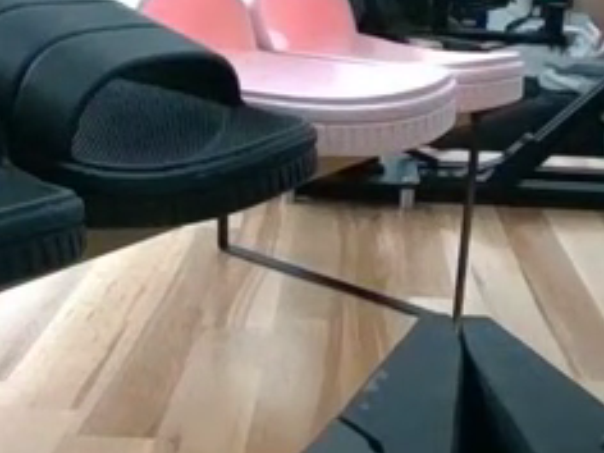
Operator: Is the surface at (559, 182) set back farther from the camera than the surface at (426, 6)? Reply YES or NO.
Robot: YES
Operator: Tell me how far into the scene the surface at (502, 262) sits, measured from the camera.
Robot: 650mm
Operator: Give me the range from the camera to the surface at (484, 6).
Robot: 549mm
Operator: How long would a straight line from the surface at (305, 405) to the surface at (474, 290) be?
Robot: 194mm
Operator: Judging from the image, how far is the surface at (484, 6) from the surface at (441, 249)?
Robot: 208mm
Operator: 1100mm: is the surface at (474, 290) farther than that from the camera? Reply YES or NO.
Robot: NO
